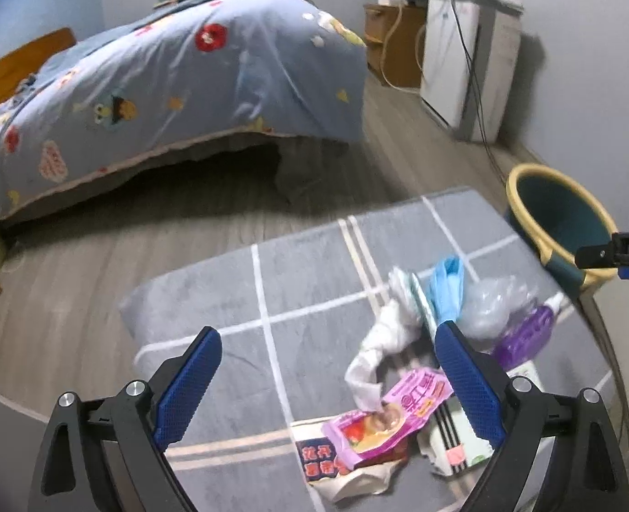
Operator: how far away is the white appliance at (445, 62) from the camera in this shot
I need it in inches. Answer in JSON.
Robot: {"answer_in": 32.4}
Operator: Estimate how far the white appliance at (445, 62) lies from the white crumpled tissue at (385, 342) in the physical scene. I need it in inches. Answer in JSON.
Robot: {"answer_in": 43.6}
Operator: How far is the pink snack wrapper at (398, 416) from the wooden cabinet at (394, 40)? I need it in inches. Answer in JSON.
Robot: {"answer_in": 63.4}
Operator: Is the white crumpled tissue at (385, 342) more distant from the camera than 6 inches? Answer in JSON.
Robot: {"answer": true}
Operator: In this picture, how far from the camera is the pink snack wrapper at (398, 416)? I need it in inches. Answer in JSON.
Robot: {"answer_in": 7.6}
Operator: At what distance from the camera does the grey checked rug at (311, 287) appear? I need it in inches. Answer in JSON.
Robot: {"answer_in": 12.3}
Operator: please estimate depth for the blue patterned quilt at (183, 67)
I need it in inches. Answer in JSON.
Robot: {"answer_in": 19.4}
